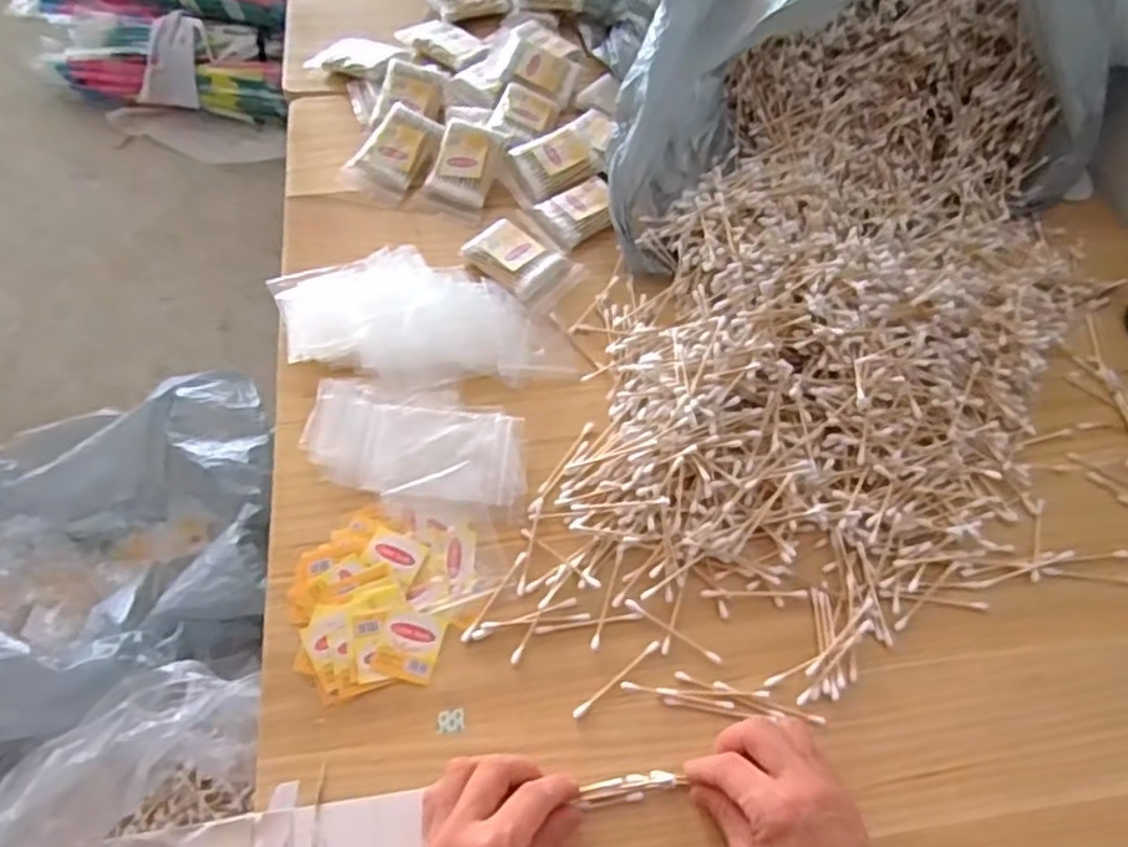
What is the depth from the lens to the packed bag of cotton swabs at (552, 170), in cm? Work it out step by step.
Opposite edges: (512, 189), (599, 153)
Physical size across the line of sight ≈ 8.4 cm
Size in the image = √((599 − 512)² + (189 − 153)²) = 94 px
Focal length ≈ 780 px
Depth = focal length × physical size / size in the image = 780 × 8.4 / 94 = 69.7 cm
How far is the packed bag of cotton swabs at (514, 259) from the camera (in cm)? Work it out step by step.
Opposite edges: (478, 233), (564, 294)
Physical size across the line of sight ≈ 8.7 cm
Size in the image = √((564 − 478)² + (294 − 233)²) = 105 px
Depth = focal length × physical size / size in the image = 780 × 8.7 / 105 = 64.6 cm
